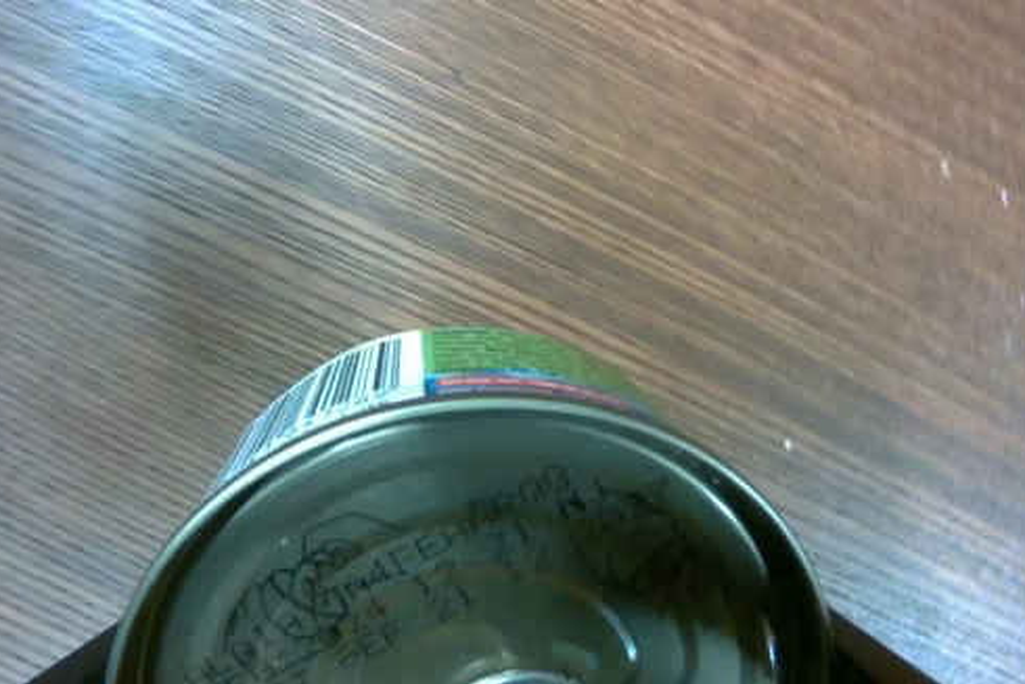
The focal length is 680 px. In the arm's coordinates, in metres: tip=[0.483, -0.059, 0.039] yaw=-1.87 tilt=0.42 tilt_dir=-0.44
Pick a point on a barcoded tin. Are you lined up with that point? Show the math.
Barcoded tin: pixel (473, 572)
Going straight down, the gripper lands at: (480, 618)
Gap right in the picture ~ -0.002 m
Gap up in the picture ~ 0.014 m
Picture right, in the arm's axes = (cos(yaw), sin(yaw)) = (cos(-1.87), sin(-1.87)) = (-0.295, -0.956)
Picture up, in the arm's axes = (-sin(yaw), cos(yaw)) = (0.956, -0.295)
Move = gap right * picture right + gap up * picture up = -0.002 * (-0.295, -0.956) + 0.014 * (0.956, -0.295) = (0.014, -0.002) m
Target = tip + move = (0.483, -0.059) + (0.014, -0.002) = (0.497, -0.061) m
Distance to move = sqrt(0.014**2 + (-0.002)**2) = 0.014 m
Lined up (within 0.02 m)? 0.014 < 0.02, so yes
